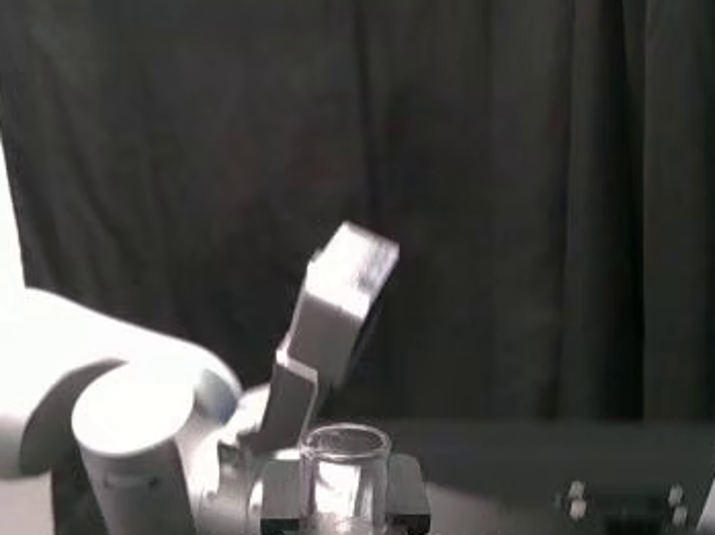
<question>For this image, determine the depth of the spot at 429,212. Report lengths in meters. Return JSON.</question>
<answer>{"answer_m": 1.203}</answer>
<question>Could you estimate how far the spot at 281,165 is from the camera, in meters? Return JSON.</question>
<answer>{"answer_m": 1.240}</answer>
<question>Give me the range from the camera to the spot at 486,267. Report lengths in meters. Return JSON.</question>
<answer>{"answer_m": 1.180}</answer>
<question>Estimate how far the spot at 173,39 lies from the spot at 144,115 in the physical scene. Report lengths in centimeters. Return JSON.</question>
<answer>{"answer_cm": 13.4}</answer>
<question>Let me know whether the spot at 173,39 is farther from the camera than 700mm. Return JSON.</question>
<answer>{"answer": true}</answer>
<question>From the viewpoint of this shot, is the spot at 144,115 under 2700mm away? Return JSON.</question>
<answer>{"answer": true}</answer>
